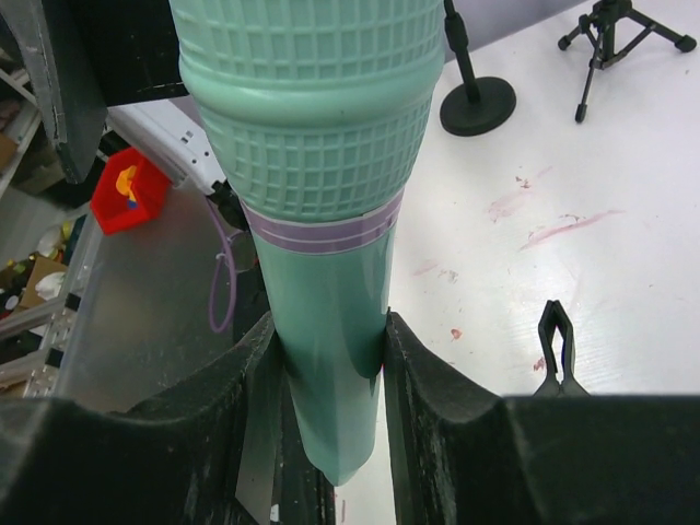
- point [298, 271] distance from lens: 0.094 meters
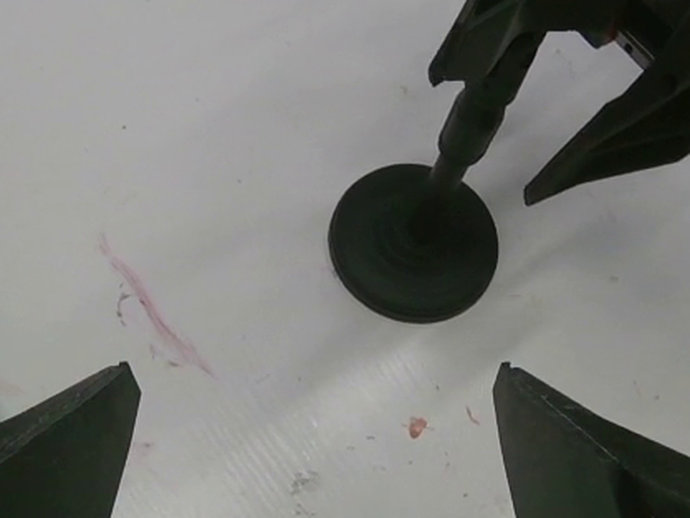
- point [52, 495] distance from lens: 0.103 meters
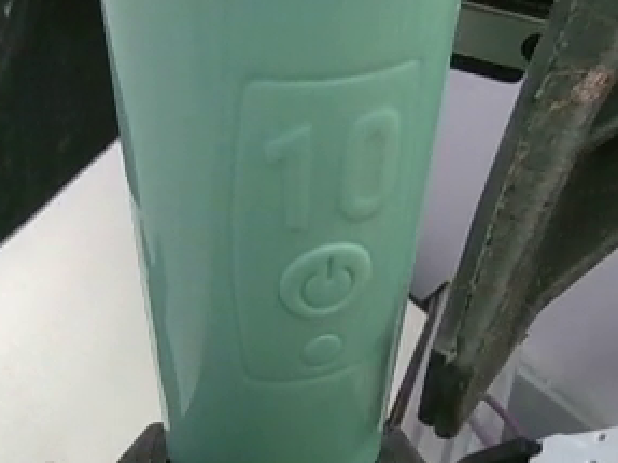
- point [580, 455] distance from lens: 0.424 meters
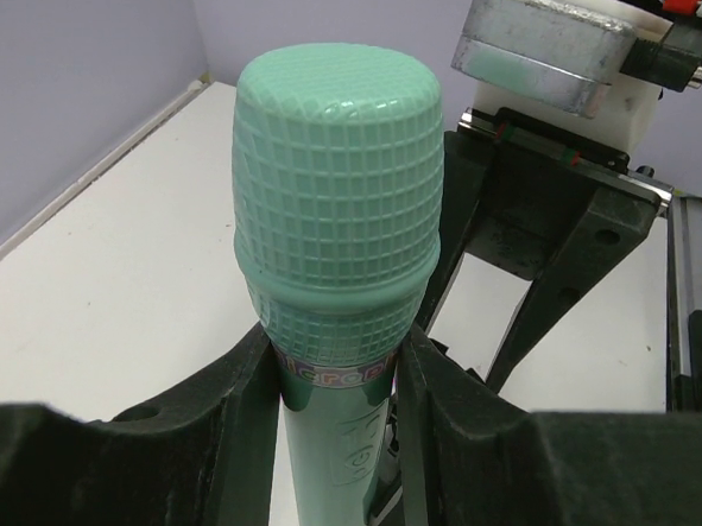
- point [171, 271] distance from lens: 0.517 meters
